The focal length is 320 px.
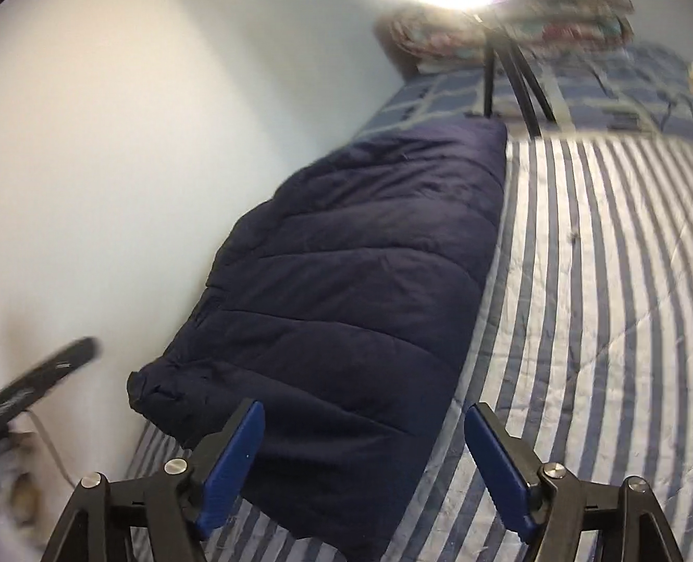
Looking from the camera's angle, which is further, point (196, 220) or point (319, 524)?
point (196, 220)

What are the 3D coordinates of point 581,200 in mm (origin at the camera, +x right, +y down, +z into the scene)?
(206, -78, 228)

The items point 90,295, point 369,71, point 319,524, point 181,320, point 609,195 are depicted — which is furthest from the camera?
point 369,71

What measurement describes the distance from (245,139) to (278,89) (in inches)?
4.95

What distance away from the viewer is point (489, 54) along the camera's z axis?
0.317 metres

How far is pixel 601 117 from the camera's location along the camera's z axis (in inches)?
12.58

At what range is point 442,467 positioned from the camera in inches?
6.01

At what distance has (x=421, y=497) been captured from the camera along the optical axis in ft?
0.481

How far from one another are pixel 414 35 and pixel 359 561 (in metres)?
1.112

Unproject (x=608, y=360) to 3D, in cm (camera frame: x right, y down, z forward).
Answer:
(15.1, 4.2, 13.8)

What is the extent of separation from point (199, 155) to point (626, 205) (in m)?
0.494

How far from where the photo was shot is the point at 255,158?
471 mm

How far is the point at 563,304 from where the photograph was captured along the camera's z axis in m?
0.177

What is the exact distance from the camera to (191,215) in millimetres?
397

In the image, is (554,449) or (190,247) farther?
(190,247)

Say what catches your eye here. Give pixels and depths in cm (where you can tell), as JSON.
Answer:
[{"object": "striped bed", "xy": [619, 319], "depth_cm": 14.8}, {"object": "jacket", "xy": [348, 309]}]

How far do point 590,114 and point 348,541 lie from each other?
1.866 ft

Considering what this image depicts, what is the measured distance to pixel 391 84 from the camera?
75.5 centimetres
